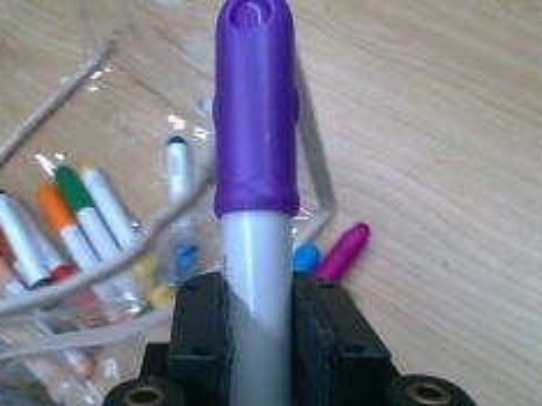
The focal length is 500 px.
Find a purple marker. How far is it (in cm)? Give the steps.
Location: (257, 104)
Edge pixels: (224, 275), (291, 275)
Size in pixels = 291 − 224 = 67 px
Physical size ≈ 1.4 cm
Distance = focal length × physical size / size in pixels = 500 × 1.4 / 67 = 10.4 cm
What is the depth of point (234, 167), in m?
0.108
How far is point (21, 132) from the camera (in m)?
0.407
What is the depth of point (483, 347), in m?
0.290
